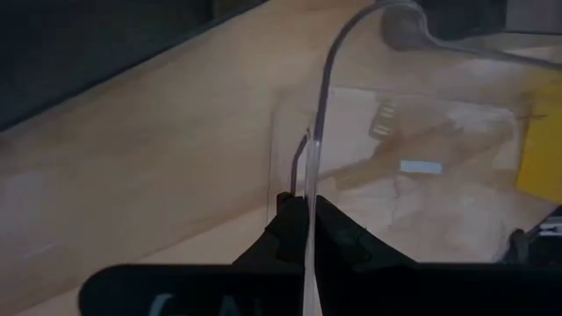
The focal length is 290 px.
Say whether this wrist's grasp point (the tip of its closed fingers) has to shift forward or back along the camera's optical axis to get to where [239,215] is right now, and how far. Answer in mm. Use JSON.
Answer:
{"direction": "forward", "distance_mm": 89}

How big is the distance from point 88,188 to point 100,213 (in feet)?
0.052

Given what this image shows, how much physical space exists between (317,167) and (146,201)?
4.81 inches

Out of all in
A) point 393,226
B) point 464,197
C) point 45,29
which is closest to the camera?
point 45,29

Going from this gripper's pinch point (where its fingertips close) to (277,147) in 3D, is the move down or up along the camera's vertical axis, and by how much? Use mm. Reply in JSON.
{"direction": "up", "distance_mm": 29}

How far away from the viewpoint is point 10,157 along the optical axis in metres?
0.135

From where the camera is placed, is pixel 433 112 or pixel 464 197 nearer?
pixel 433 112

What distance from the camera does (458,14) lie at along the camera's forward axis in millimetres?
271

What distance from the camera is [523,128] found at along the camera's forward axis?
351 mm

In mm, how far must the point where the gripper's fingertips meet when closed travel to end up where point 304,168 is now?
109

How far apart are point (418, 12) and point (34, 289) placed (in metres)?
0.334

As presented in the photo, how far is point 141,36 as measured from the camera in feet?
0.502

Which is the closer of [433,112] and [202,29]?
[202,29]

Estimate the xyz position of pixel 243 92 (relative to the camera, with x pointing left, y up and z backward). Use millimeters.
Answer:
(26, 45, -186)

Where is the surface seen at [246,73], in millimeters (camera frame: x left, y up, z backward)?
(24, 57, -184)

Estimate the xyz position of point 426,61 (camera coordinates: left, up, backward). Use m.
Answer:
(-0.134, 0.094, -0.264)

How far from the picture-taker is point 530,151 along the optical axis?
1.122ft

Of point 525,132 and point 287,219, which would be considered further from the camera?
point 525,132

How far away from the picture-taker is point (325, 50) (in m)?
0.210

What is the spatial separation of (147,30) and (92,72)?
1.44 inches

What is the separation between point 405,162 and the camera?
271 millimetres

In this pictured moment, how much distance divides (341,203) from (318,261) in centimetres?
15.9

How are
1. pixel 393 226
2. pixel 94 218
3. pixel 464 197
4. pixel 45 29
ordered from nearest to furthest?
pixel 45 29 < pixel 94 218 < pixel 393 226 < pixel 464 197

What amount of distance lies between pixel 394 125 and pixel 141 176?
209 millimetres

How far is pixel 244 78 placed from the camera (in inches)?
7.27

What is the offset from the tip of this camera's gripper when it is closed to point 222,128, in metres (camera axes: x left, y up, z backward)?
(0.049, 0.040, -0.073)

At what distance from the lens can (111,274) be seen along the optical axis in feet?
0.111
